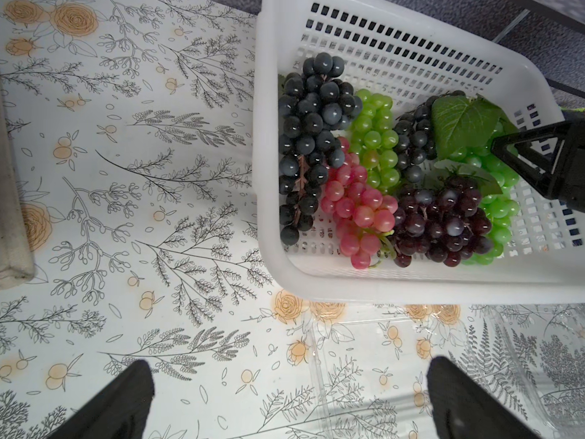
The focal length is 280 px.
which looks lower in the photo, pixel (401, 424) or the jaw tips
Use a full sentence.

Pixel (401, 424) is lower in the photo.

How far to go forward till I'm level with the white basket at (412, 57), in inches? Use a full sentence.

Only counting the approach direction, the white basket at (412, 57) is forward of the fingertip plane by 11.7 inches.

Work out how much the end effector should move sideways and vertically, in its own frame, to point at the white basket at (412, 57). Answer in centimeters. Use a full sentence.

In the tool frame, pointing the fingers straight at the white basket at (412, 57) calls for a shift of 14.3 centimeters right and 8.6 centimeters up.

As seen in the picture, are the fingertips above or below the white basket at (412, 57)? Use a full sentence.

In the picture, the fingertips are below the white basket at (412, 57).

